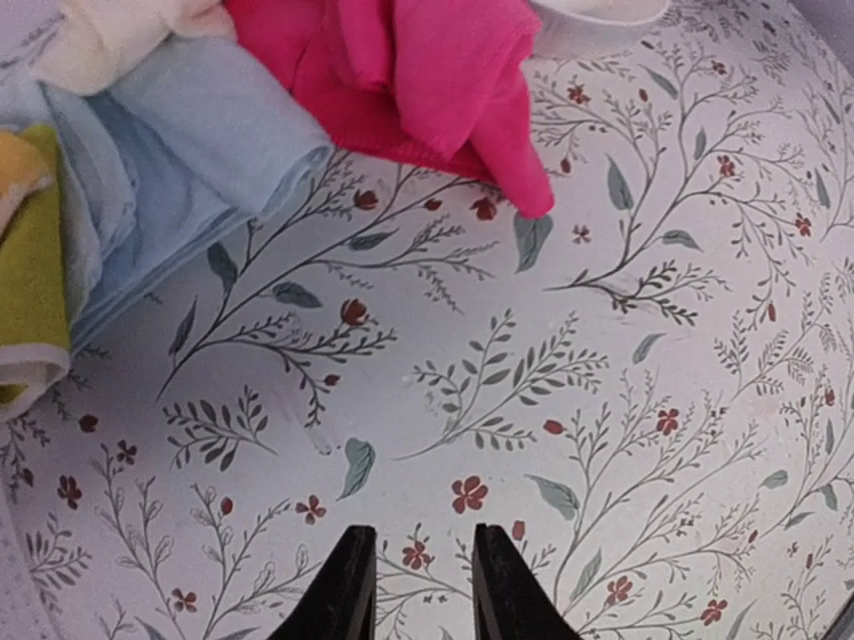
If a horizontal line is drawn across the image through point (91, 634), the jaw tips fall above it.
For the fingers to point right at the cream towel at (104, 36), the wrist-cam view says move up.
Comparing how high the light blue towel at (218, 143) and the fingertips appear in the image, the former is higher.
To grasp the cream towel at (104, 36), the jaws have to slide left.
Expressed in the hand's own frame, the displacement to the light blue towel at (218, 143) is 85 mm to the left, 79 mm up and 116 mm forward.
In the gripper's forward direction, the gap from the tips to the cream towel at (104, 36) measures 116 mm.
